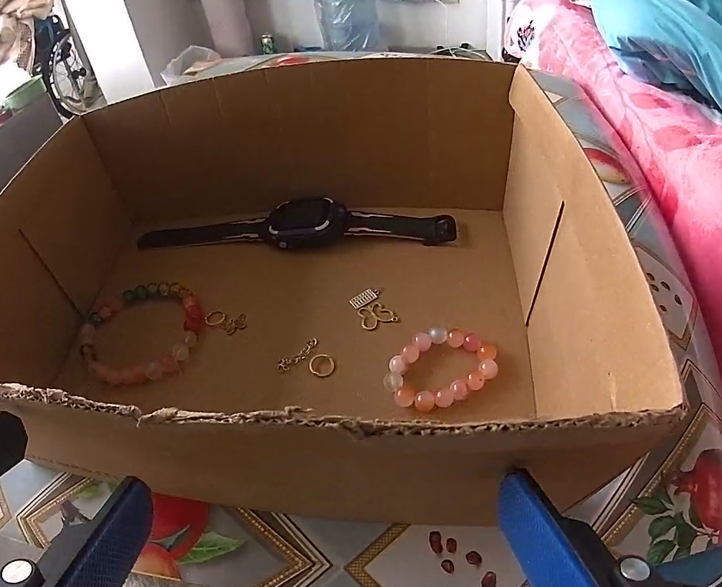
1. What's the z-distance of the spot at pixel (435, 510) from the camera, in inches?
About 5.9 in.
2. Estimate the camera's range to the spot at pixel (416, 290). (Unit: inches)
That's 10.3 in.
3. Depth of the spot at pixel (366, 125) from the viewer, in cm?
26.8 cm from the camera.
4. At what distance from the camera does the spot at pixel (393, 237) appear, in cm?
It's 29.2 cm away.
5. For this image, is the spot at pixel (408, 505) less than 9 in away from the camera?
yes
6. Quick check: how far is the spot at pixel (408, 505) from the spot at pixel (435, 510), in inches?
Approximately 0.5 in.
